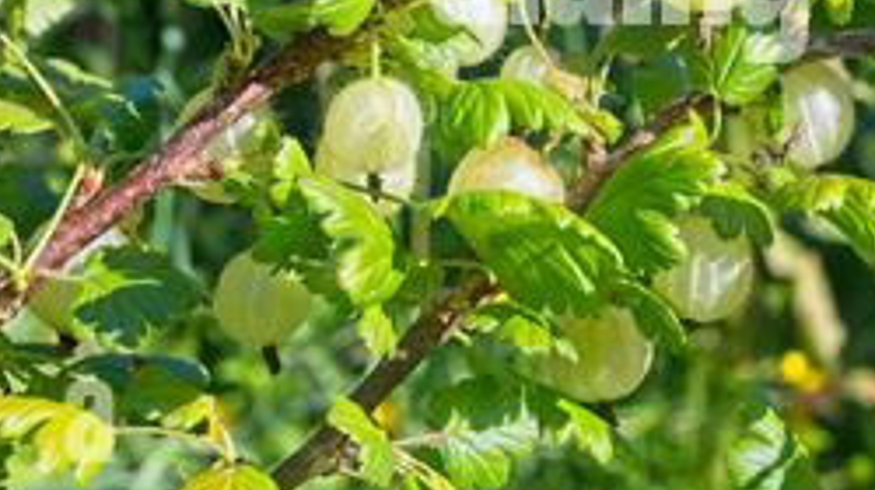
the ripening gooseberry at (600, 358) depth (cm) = 56.9
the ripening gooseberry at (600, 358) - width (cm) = 1.8
